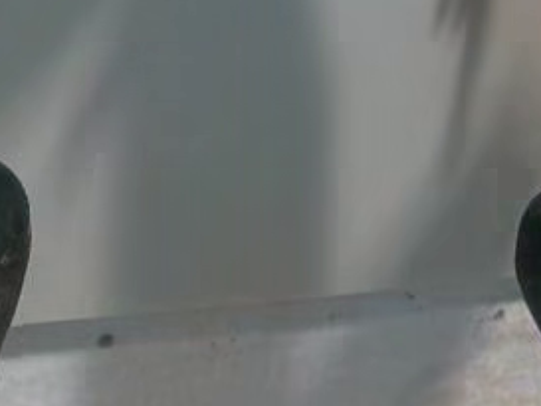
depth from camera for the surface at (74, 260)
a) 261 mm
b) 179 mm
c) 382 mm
b
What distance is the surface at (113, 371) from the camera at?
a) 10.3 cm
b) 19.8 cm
b
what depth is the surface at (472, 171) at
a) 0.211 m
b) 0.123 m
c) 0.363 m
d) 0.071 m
a
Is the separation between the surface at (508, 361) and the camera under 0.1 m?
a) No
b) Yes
a
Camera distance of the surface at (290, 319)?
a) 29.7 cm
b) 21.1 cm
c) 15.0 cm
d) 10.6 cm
b
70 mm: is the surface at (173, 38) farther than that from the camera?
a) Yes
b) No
a
